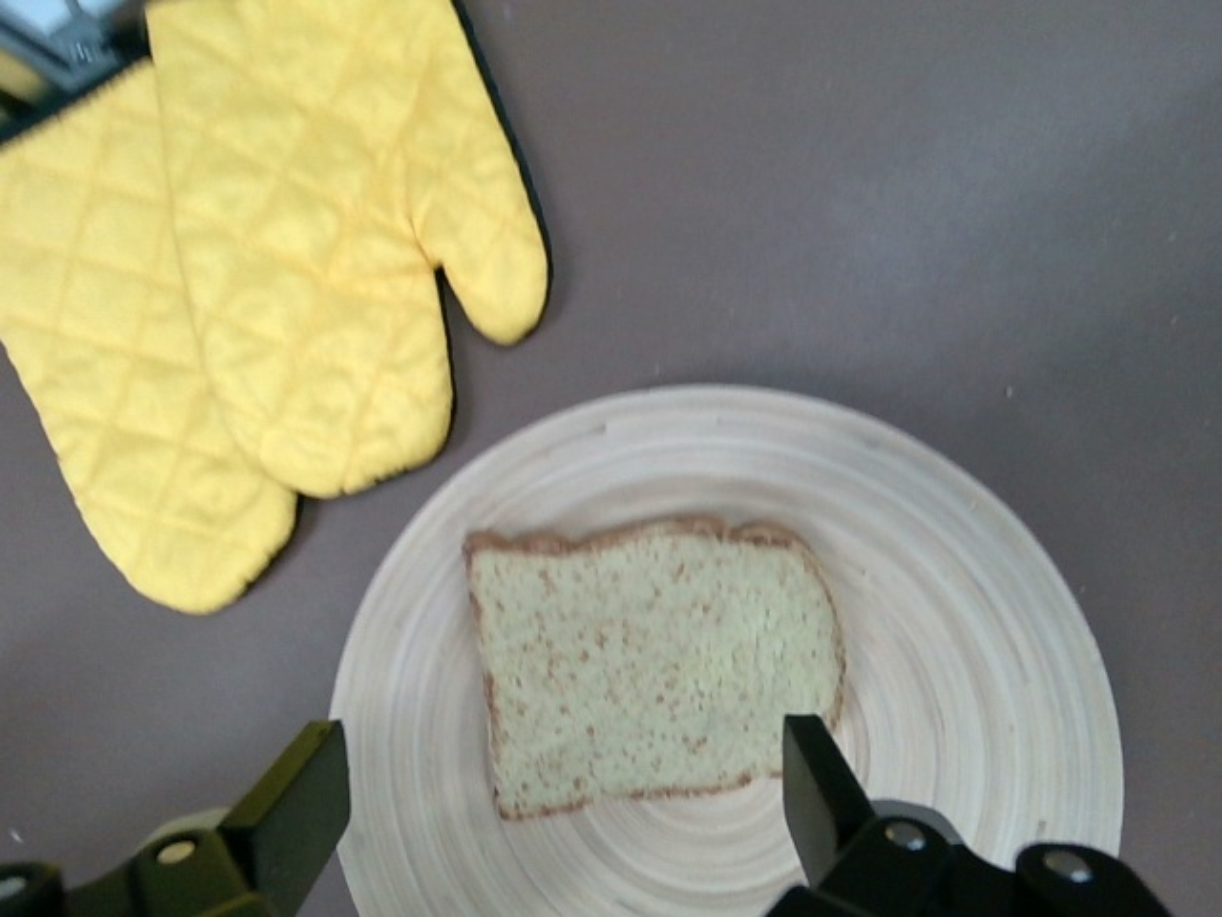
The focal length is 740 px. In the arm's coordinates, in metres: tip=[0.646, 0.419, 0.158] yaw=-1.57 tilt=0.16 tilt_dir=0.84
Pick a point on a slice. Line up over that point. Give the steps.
Slice: pixel (652, 650)
Spot straight below the gripper: (623, 613)
Error right in the picture ~ 0.010 m
Error up in the picture ~ -0.016 m
Picture right, in the arm's axes = (cos(yaw), sin(yaw)) = (cos(-1.57), sin(-1.57)) = (0.001, -1.000)
Picture up, in the arm's axes = (-sin(yaw), cos(yaw)) = (1.000, 0.001)
Move = error right * picture right + error up * picture up = 0.010 * (0.001, -1.000) + (-0.016) * (1.000, 0.001) = (-0.016, -0.010) m
Goal = tip + move = (0.646, 0.419) + (-0.016, -0.010) = (0.630, 0.409) m
Length of the move = sqrt((-0.016)**2 + (-0.010)**2) = 0.019 m
Lined up before moving (within 0.02 m)? 0.019 < 0.02, so yes
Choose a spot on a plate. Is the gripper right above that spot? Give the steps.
Plate: pixel (978, 717)
Spot straight below the gripper: (623, 613)
Error right in the picture ~ 0.138 m
Error up in the picture ~ -0.045 m
Picture right, in the arm's axes = (cos(yaw), sin(yaw)) = (cos(-1.57), sin(-1.57)) = (0.001, -1.000)
Picture up, in the arm's axes = (-sin(yaw), cos(yaw)) = (1.000, 0.001)
Move = error right * picture right + error up * picture up = 0.138 * (0.001, -1.000) + (-0.045) * (1.000, 0.001) = (-0.045, -0.138) m
Goal = tip + move = (0.646, 0.419) + (-0.045, -0.138) = (0.601, 0.281) m
Length of the move = sqrt((-0.045)**2 + (-0.138)**2) = 0.145 m
Lined up (within 0.02 m)? 0.145 >= 0.02, so no
